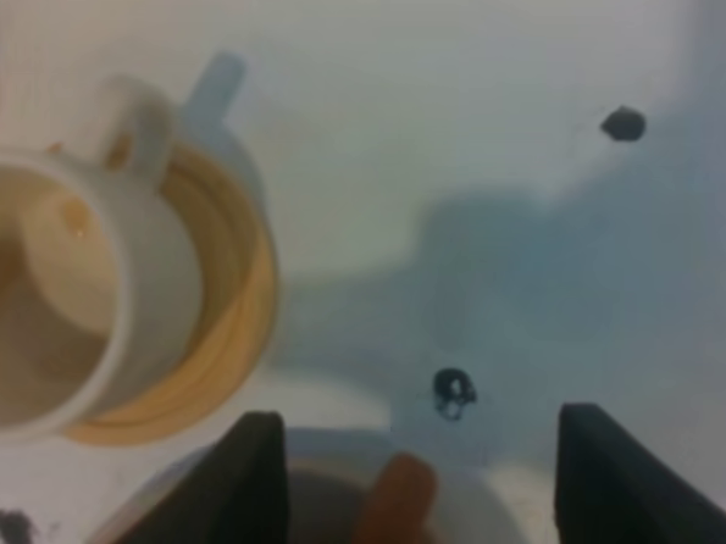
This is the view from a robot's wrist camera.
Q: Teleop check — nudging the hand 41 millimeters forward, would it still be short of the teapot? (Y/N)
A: N
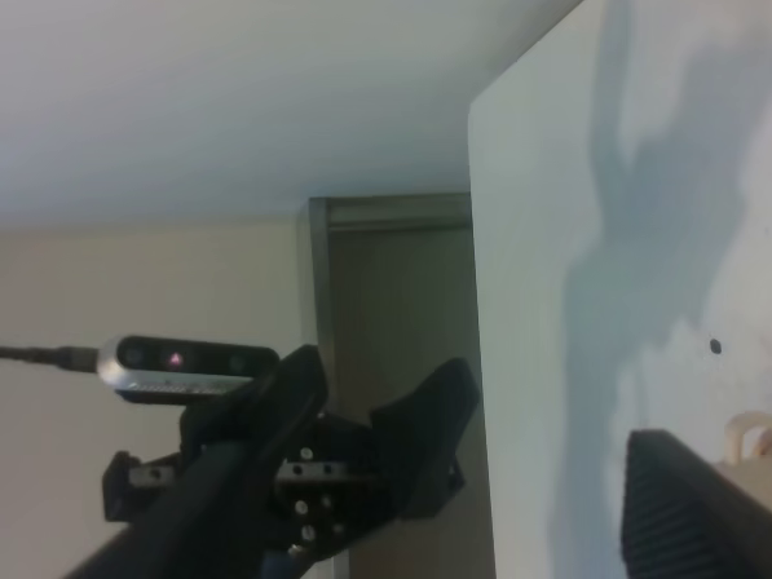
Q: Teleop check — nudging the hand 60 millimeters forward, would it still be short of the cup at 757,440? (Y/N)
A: Y
